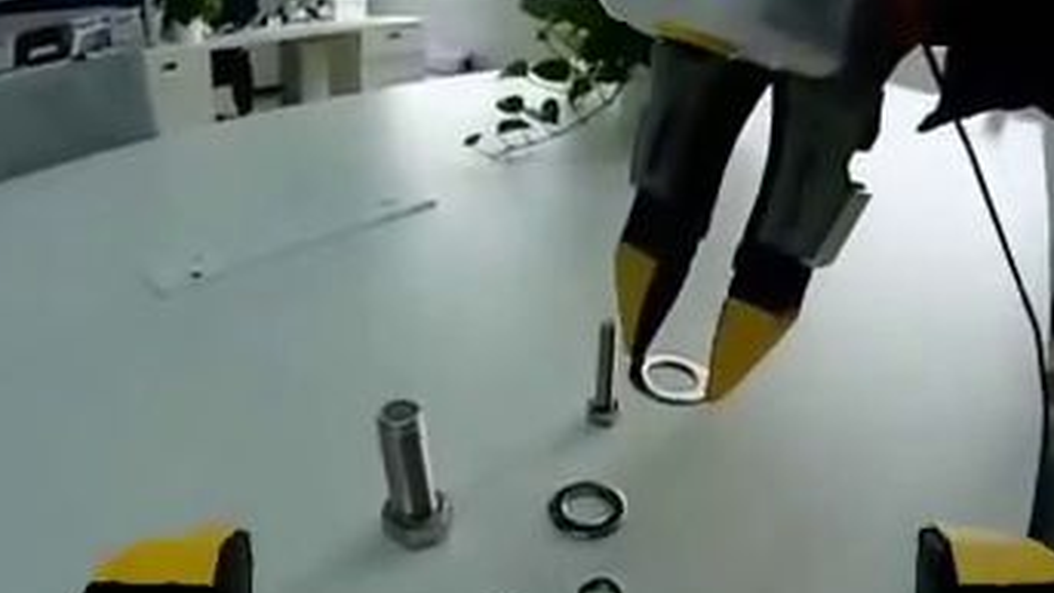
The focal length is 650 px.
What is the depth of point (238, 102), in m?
3.07
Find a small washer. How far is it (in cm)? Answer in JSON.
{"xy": [585, 505], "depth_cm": 28.7}
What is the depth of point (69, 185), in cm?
69.6
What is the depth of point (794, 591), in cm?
23.8
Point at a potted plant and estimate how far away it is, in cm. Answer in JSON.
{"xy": [566, 26], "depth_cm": 85.2}
